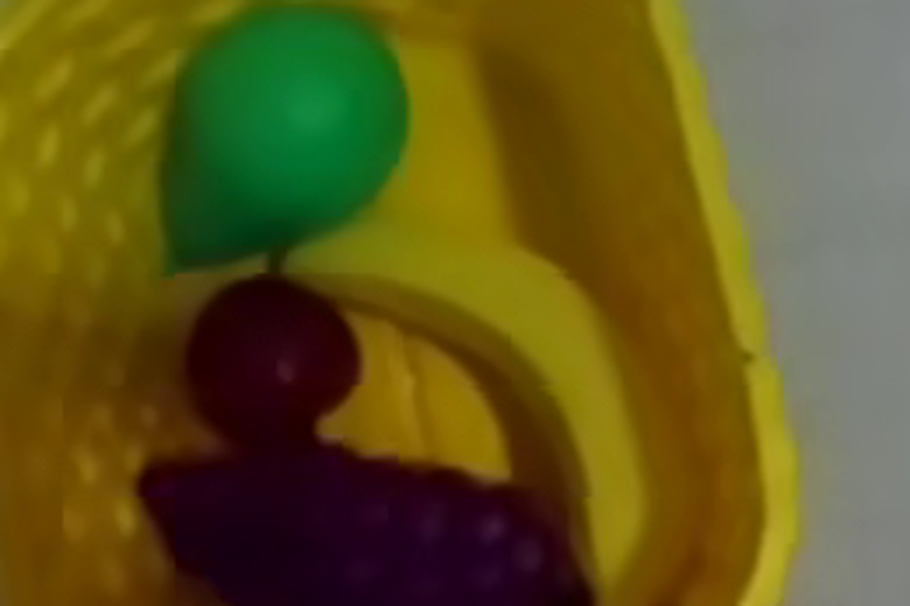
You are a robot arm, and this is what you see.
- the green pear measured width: 7.0 centimetres
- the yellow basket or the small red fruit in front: the yellow basket
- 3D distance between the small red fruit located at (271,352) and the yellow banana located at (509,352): 6.7 centimetres
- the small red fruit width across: 4.6 centimetres
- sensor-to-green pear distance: 37.7 centimetres
